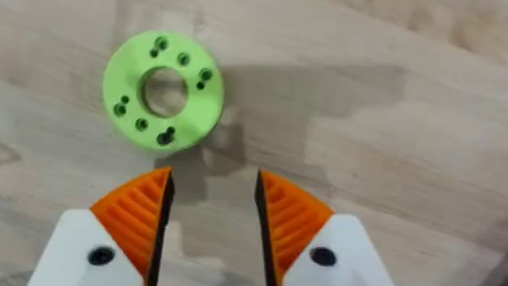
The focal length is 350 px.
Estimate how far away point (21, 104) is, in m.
0.276
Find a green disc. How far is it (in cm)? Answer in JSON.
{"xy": [157, 50], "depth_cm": 25.2}
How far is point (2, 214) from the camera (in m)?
0.293
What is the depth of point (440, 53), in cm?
26.4
